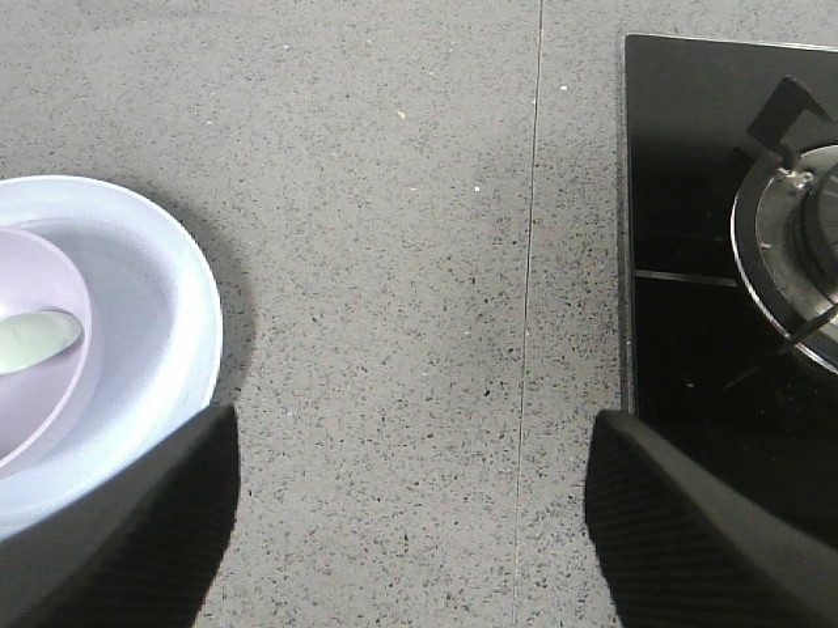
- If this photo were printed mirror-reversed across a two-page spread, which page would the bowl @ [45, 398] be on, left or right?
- right
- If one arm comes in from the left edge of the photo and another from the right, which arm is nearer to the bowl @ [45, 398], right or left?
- left
